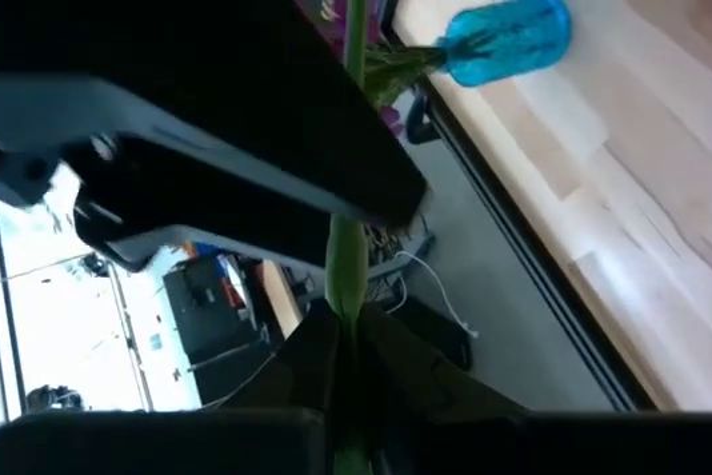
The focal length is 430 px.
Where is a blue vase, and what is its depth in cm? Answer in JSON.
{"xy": [508, 38], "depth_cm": 35.2}
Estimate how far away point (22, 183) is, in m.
0.115
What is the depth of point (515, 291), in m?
1.877
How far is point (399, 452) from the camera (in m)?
0.067
